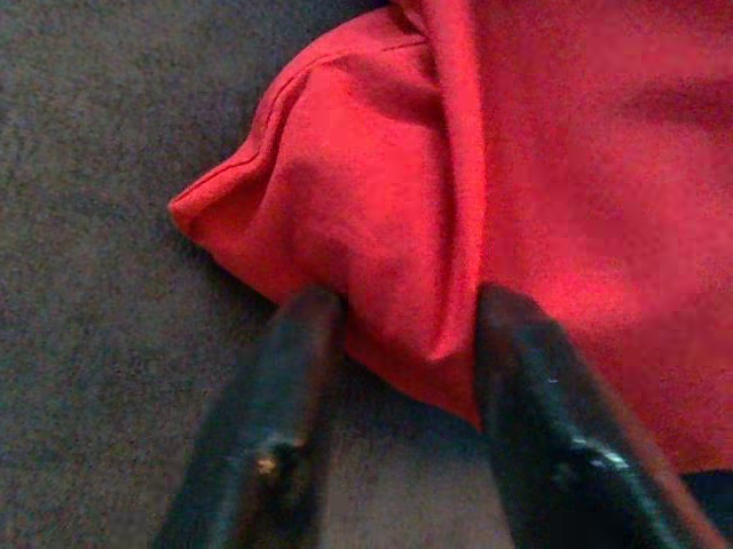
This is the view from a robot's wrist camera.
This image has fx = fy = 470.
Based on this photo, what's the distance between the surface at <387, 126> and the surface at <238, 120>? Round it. 3 centimeters.
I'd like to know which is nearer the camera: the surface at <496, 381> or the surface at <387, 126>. The surface at <496, 381>.
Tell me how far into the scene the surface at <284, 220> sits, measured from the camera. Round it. 10 centimeters.
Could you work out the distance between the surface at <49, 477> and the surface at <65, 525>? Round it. 1 centimeter.
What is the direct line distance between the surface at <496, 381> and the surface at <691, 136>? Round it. 7 centimeters.
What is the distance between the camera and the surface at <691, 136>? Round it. 10 centimeters.
